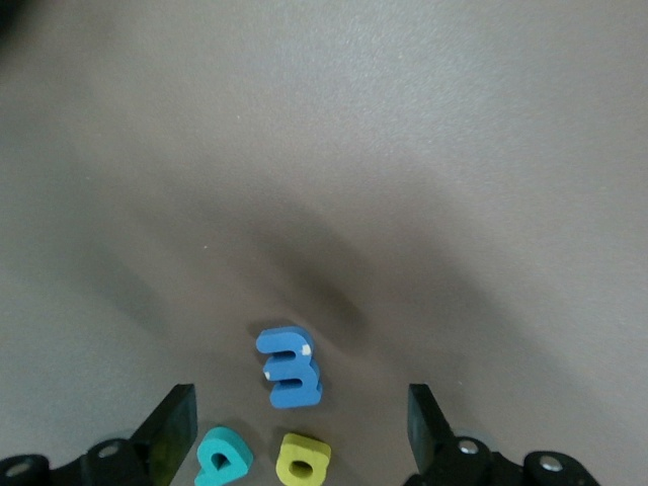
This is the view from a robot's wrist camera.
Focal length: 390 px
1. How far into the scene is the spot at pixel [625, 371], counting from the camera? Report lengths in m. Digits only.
0.161
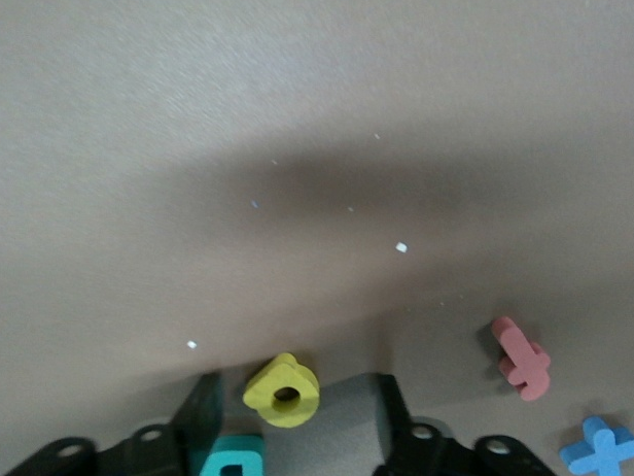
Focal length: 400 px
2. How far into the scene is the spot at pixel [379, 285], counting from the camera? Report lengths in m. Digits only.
0.142
